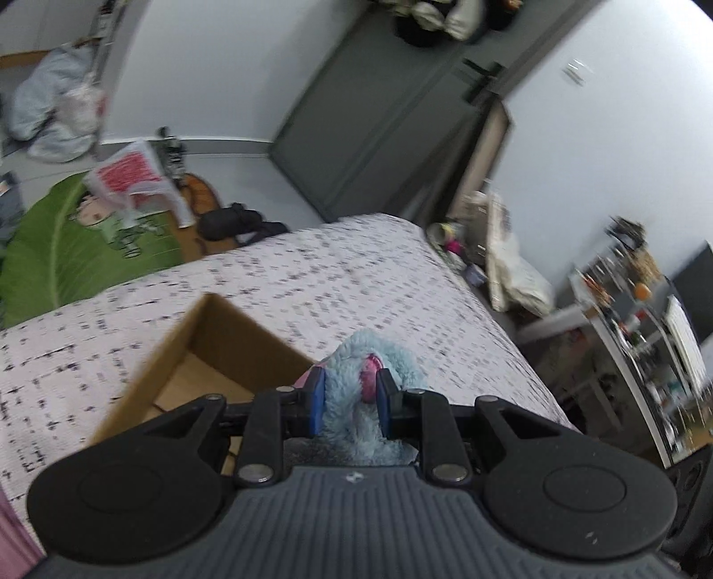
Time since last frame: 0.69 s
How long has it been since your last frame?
0.69 s

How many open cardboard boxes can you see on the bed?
I can see one open cardboard box.

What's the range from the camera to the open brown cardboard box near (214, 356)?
approx. 29.2 cm

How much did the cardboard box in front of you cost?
I can't tell from the photo.

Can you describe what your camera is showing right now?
I see a tilted view of a room where my black gripper is at a fluffy light-blue and pink object beside an open cardboard box on a bed with a white patterned cover.

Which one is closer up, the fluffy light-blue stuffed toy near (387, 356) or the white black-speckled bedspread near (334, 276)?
the fluffy light-blue stuffed toy

